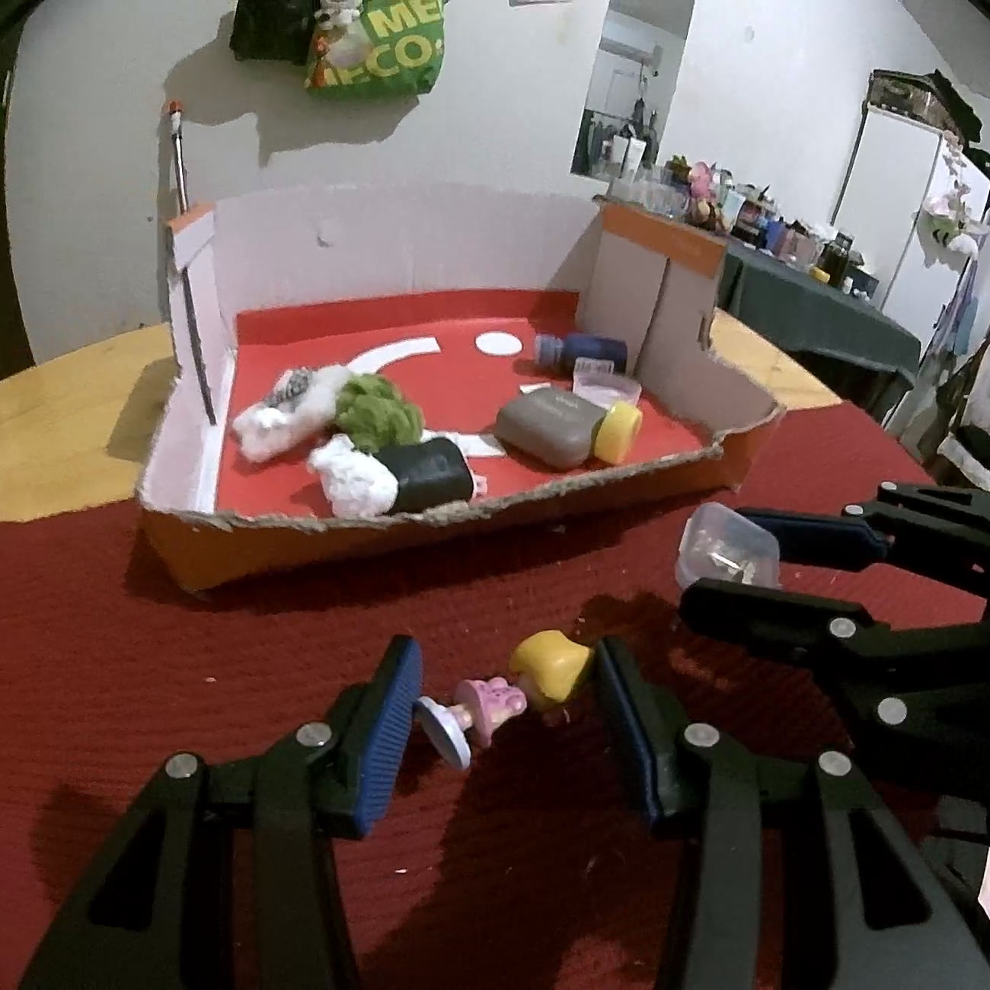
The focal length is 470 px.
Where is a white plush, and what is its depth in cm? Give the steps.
Pixel: (359, 486)
Opposite edges: (324, 493), (381, 463)
Apparent size = √((381 - 324)² + (493 - 463)²) = 64 px
True size ≈ 2.3 cm
Distance from the camera = focal length × true size / apparent size = 470 × 2.3 / 64 = 16.9 cm
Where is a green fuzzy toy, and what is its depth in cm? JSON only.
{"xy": [376, 417], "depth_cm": 18.7}
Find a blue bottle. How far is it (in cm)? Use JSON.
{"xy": [554, 352], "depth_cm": 27.3}
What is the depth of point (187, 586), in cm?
13.9
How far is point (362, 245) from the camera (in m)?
0.255
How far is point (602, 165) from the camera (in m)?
1.120
